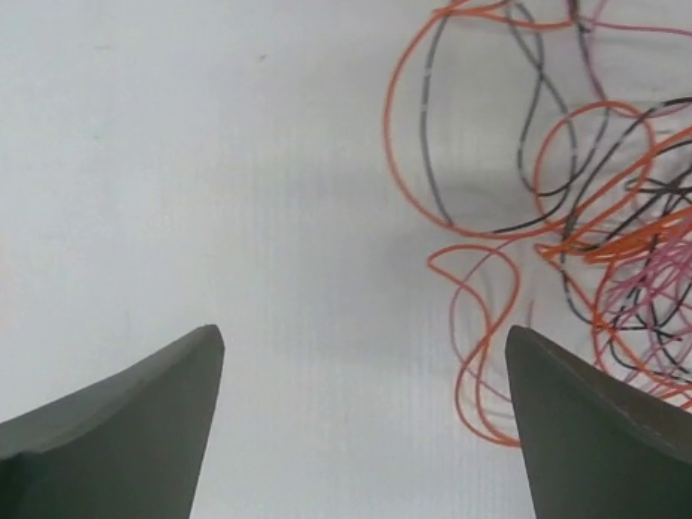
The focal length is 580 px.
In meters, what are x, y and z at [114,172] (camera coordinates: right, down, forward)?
(-0.118, -0.044, 0.302)

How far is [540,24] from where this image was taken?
9.25 inches

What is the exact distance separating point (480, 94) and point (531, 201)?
0.163 feet

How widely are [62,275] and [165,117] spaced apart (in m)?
0.11

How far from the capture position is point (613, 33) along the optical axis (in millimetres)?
228

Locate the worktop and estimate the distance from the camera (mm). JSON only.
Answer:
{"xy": [186, 90], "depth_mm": 284}

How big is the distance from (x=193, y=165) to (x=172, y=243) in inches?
1.62

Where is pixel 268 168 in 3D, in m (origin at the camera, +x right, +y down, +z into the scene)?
(-0.036, -0.043, 0.277)

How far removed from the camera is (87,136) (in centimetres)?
30.4

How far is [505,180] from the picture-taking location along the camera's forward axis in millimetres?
247

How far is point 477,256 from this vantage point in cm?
25.5

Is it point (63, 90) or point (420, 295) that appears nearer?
point (420, 295)

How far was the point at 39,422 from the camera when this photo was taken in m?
0.09

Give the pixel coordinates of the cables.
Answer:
[677, 210]

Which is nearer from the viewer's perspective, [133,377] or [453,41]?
[133,377]

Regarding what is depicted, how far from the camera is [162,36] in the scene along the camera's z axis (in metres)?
0.28

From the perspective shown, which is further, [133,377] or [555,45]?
[555,45]

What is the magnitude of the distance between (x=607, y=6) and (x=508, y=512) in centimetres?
22.4

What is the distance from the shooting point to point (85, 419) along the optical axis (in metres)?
0.09
